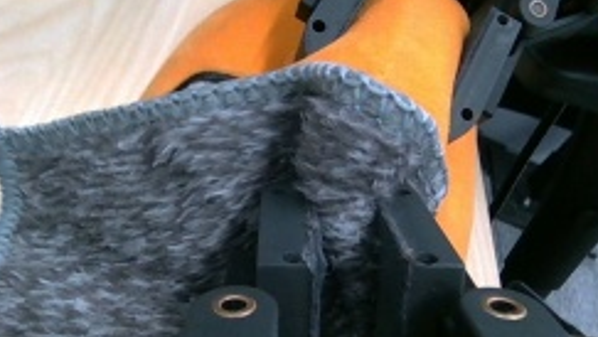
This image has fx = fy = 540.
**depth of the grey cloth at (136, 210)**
10.4 cm.

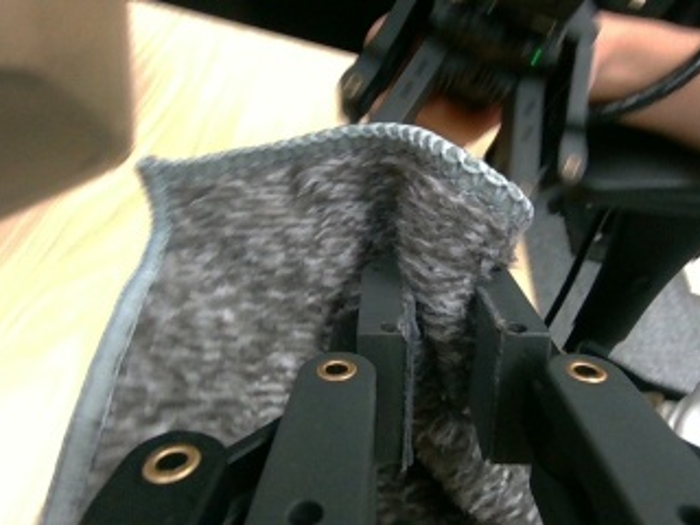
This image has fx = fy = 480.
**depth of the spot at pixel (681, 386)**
108.2 cm.

